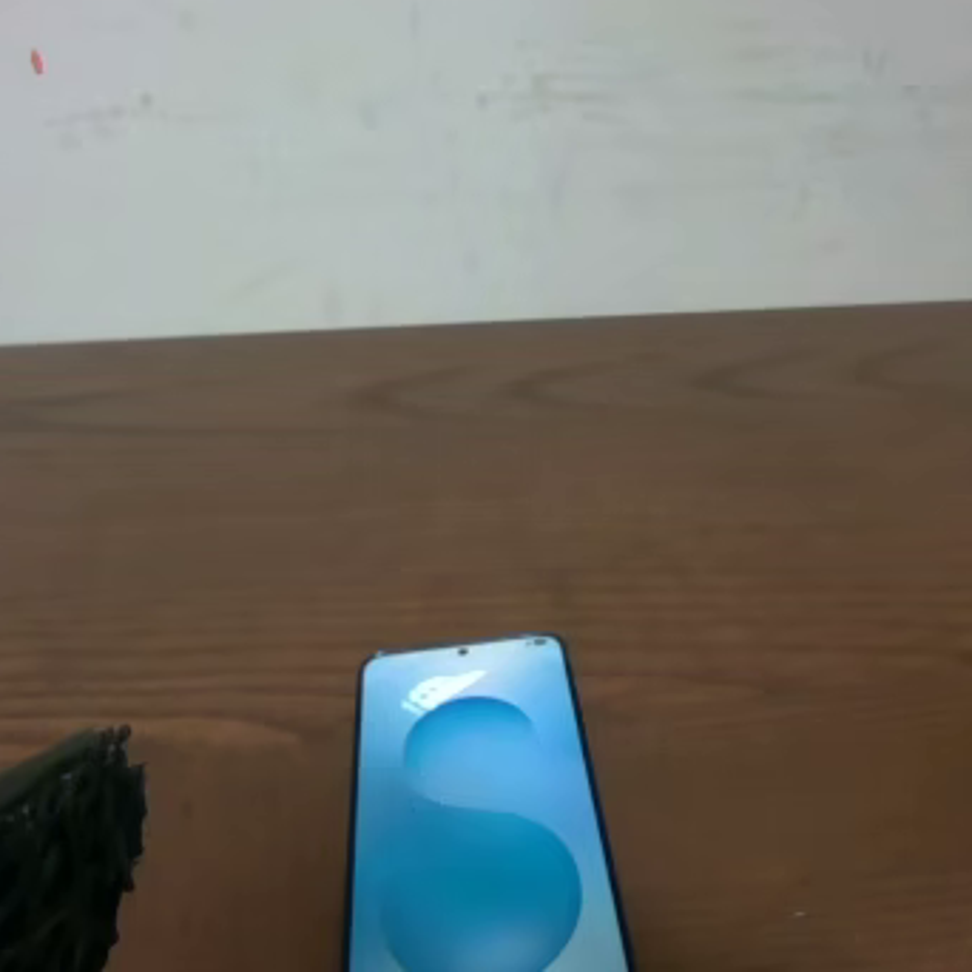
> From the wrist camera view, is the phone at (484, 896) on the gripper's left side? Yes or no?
yes
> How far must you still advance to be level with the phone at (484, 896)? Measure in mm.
103 mm
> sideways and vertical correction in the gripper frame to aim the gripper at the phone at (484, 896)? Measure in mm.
left: 28 mm and down: 146 mm
